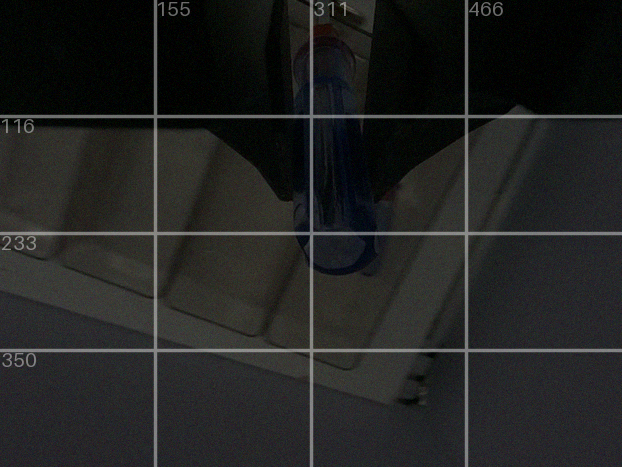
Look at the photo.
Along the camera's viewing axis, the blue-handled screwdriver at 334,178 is 5 in out.
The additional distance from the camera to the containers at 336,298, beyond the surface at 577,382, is 4 in.
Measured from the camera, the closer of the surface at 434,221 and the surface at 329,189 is the surface at 329,189.
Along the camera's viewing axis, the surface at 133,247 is 14 in out.
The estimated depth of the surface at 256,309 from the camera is 14 in.
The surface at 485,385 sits 14 in from the camera.
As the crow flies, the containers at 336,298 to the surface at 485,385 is 6 in.
